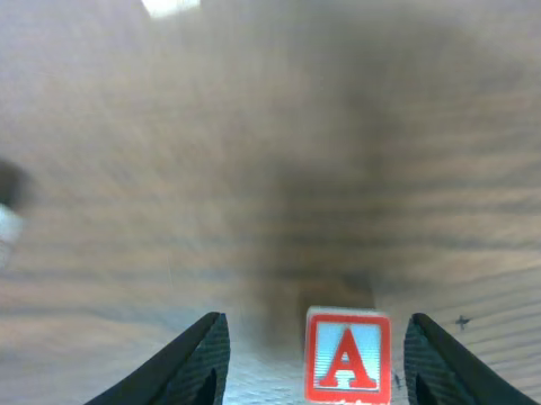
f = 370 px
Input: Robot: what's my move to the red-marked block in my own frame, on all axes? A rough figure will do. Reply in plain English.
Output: The arm brings its fingertips to the red-marked block by translating the gripper 13 mm to the right, 27 mm down and 26 mm forward.
